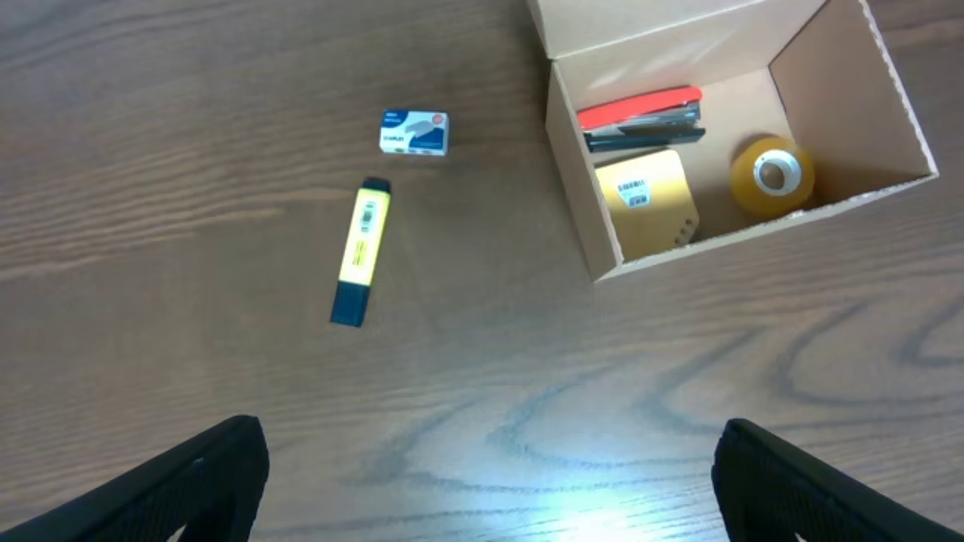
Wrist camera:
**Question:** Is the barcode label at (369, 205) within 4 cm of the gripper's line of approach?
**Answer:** No

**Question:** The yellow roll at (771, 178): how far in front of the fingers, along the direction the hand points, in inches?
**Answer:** About 11.3 in

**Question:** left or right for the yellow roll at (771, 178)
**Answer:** Right

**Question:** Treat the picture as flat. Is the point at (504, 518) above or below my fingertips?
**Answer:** Below

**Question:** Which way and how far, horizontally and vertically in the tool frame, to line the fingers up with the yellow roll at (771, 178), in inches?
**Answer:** Right 8.5 in and down 1.0 in

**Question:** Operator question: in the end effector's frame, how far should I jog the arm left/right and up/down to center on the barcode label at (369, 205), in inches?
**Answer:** Left 3.6 in and down 2.0 in

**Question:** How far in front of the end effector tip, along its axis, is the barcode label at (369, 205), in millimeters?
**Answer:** About 296 mm

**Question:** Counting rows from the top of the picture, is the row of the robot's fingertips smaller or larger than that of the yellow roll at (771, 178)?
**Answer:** Larger

